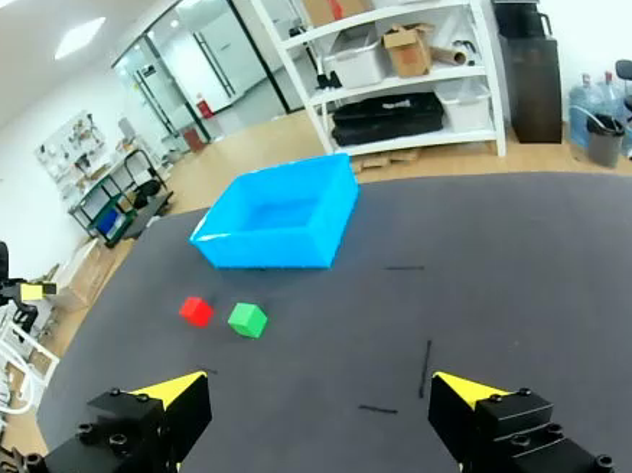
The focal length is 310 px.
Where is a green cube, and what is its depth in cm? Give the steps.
Location: (248, 319)
Opposite edges: (232, 311), (264, 328)
Size in the image = √((264 − 232)² + (328 − 311)²) = 36 px
True size ≈ 4.4 cm
Distance = focal length × true size / size in the image = 310 × 4.4 / 36 = 37.9 cm
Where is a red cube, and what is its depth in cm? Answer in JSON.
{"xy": [196, 312], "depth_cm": 40.1}
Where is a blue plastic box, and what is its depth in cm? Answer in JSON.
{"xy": [280, 217], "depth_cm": 51.3}
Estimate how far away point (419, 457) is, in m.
0.209
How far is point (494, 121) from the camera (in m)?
1.428
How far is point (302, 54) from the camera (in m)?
2.803
